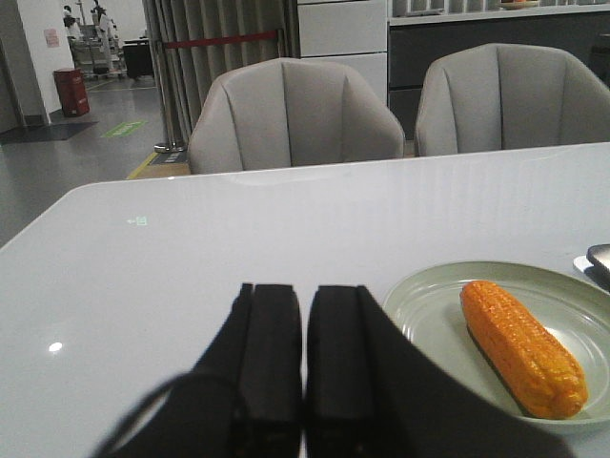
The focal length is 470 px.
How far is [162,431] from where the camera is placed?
0.209 ft

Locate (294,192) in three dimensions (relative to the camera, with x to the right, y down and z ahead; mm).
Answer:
(-19, -26, 767)

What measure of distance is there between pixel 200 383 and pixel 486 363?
333 millimetres

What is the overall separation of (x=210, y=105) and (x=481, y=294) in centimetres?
86.5

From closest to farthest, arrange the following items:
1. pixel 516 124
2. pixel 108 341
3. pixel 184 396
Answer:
pixel 184 396 < pixel 108 341 < pixel 516 124

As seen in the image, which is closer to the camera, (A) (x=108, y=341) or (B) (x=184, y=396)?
(B) (x=184, y=396)

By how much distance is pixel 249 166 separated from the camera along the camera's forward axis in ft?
3.74

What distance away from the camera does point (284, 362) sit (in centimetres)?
8.4

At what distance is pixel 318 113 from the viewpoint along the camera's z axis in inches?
45.29

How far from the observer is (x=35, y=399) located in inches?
14.64

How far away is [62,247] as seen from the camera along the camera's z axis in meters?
0.63

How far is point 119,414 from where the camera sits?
35.1 centimetres

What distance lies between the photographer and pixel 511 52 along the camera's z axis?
3.890 ft

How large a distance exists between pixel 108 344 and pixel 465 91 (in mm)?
1025

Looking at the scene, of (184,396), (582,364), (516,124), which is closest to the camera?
(184,396)

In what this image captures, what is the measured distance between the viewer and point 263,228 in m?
0.64

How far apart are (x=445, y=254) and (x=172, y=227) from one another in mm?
374

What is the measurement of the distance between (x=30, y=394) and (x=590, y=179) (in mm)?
762

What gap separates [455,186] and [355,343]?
26.92 inches

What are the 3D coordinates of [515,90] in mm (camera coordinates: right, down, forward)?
(522, -293, 1176)

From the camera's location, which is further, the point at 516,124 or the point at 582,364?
the point at 516,124

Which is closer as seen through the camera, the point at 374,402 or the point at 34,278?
the point at 374,402

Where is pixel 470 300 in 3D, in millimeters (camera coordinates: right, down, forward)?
(134, 75, 382)
